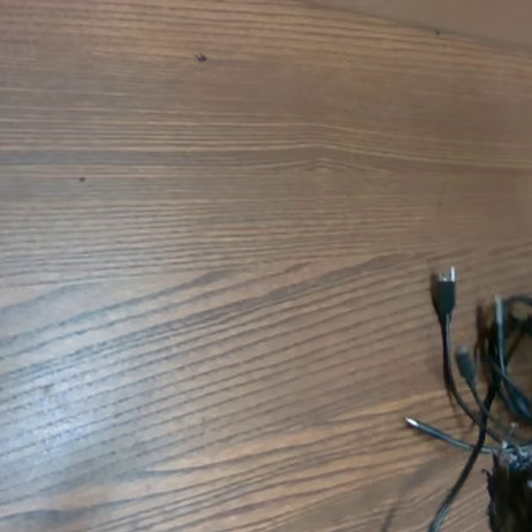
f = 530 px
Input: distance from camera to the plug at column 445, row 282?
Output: 47.4 cm.
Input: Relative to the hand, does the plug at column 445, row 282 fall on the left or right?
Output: Right.
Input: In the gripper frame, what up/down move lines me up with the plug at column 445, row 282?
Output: 12.9 cm down.
